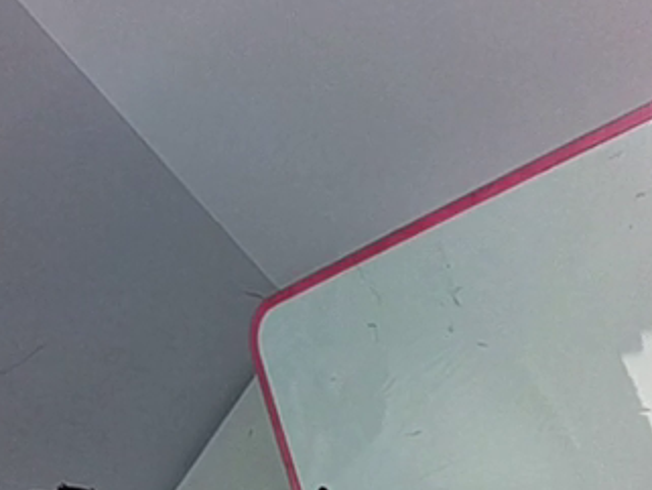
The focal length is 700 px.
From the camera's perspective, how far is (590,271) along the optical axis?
0.833ft

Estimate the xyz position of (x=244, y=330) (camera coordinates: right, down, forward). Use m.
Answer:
(-0.119, 0.125, 1.016)

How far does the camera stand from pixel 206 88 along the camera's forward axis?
0.838 meters

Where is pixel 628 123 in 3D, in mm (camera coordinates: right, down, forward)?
(111, -47, 241)

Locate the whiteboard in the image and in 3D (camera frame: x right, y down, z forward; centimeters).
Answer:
(588, 442), at (10.4, 7.6, 25.5)

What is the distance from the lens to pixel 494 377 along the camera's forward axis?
0.921 ft

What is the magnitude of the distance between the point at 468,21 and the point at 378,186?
251 mm

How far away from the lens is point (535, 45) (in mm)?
591

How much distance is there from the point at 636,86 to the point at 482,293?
38.7cm

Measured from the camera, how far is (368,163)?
31.15 inches

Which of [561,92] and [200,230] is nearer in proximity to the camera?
[561,92]

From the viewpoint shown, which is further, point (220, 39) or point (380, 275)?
point (220, 39)

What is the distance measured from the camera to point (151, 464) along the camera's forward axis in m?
0.873

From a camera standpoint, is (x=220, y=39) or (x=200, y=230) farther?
(x=200, y=230)

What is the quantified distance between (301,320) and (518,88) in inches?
15.37

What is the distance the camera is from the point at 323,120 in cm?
77.9

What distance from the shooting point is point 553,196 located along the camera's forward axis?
262 mm

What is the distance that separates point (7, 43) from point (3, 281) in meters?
0.333
